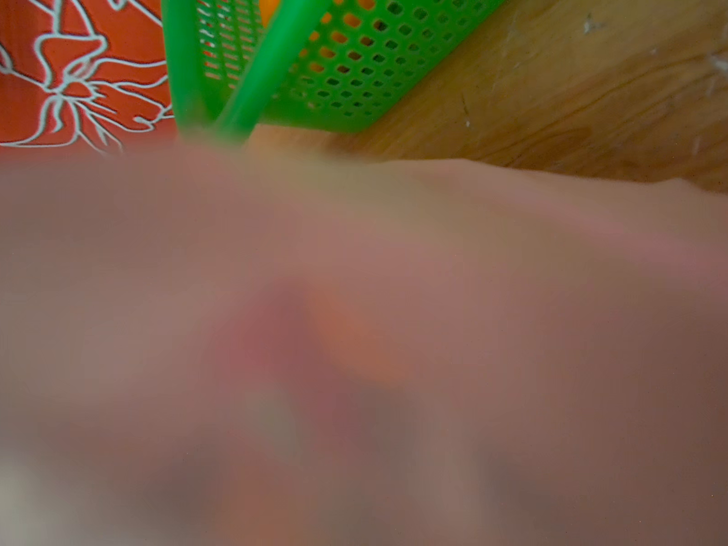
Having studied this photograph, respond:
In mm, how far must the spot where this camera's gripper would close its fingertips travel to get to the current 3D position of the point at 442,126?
143

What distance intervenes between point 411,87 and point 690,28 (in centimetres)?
10.4

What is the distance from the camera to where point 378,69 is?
5.49 inches

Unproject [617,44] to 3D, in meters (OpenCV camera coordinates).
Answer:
(0.091, -0.077, 0.112)

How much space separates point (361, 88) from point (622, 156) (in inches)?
4.34

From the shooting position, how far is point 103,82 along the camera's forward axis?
0.415 m

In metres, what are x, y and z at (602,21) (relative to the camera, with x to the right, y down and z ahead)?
(0.088, -0.087, 0.115)

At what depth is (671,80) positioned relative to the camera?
0.103 m

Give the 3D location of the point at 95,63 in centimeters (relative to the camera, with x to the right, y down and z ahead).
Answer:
(-36.4, -26.6, 39.1)

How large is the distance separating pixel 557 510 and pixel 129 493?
11.1 centimetres

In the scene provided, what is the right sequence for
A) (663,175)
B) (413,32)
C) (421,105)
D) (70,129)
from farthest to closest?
(70,129) > (421,105) > (413,32) > (663,175)

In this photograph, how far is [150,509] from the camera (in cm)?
6.3

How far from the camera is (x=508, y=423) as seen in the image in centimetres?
12.0

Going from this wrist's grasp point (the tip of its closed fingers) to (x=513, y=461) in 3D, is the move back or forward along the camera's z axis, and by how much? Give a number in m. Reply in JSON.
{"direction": "back", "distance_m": 0.017}

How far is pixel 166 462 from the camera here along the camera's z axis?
9.5cm

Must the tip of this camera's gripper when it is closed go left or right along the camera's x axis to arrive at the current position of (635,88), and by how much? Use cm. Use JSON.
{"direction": "right", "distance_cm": 9.9}

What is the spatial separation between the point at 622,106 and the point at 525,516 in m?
0.127

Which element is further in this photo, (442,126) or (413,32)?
(442,126)

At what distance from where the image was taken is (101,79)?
0.411m

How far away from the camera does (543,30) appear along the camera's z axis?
127mm

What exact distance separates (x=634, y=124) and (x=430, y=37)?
84 millimetres

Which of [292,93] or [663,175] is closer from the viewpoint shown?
[663,175]

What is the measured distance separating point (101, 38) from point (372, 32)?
0.459m

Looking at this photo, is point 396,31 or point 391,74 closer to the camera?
point 396,31

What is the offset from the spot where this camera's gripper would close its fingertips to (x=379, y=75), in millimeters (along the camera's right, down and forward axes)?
(12, -136, 49)

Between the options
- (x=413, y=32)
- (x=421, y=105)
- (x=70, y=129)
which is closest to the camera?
(x=413, y=32)

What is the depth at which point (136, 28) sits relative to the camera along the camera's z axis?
365mm
